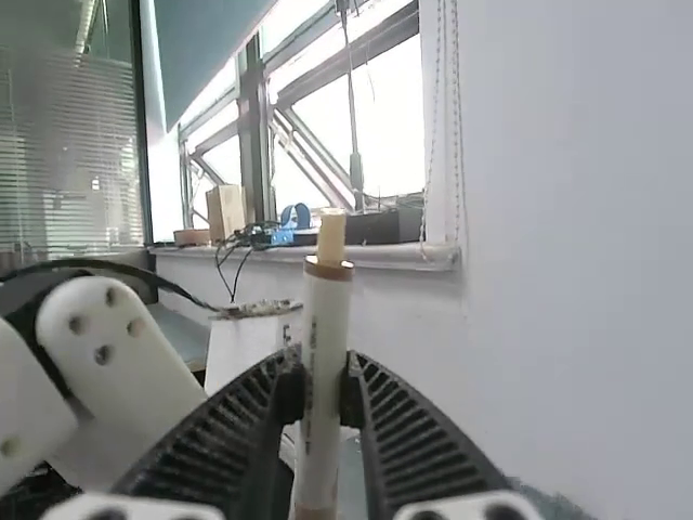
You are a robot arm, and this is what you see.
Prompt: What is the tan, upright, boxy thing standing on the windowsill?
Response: A cardboard box

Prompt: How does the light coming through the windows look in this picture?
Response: The daylight is so bright that the window panes are washed out to white.

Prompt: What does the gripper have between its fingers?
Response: It is holding a slim white cylindrical stick with a pale tip and a brown band.

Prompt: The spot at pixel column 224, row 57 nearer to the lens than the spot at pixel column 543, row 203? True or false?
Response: false

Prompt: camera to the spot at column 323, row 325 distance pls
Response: 11.8 cm

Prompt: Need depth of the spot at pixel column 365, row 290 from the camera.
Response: 81.7 cm

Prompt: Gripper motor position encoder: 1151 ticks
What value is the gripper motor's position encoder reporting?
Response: 1151 ticks

